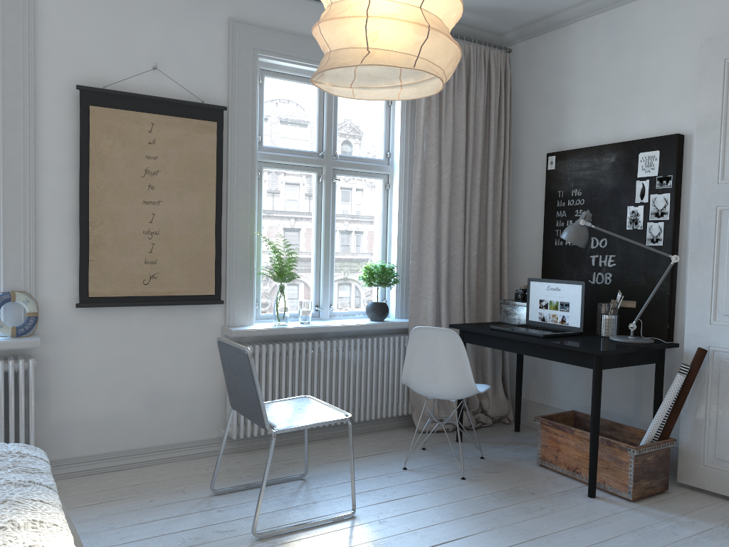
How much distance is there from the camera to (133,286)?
11.2 feet

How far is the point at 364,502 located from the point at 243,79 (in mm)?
2441

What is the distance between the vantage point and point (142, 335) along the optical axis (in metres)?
3.49

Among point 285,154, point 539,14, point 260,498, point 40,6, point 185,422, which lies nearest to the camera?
point 260,498

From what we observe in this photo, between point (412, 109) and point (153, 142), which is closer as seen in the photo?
point (153, 142)

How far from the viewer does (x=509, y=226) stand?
453cm

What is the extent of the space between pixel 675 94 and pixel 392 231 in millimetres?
1902

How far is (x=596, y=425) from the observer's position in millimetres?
3166

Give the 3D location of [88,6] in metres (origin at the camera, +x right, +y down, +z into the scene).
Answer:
(-1.42, -1.43, 3.25)

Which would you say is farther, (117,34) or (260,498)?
(117,34)

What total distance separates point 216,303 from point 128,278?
507 mm

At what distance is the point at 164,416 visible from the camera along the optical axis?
11.7 feet

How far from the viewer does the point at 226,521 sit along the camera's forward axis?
9.23ft

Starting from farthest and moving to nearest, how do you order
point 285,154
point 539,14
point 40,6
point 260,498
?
1. point 539,14
2. point 285,154
3. point 40,6
4. point 260,498

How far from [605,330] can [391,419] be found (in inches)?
61.8

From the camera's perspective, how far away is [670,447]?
10.8 feet

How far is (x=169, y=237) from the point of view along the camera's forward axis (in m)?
3.49

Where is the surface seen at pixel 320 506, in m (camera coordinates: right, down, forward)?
(-0.21, 1.05, 2.99)

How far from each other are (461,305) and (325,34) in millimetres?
3149

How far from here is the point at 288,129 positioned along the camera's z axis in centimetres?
400

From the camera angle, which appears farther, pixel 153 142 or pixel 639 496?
pixel 153 142

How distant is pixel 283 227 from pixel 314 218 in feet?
0.73

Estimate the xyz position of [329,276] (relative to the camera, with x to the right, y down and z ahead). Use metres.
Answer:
(-0.23, -0.06, 4.17)
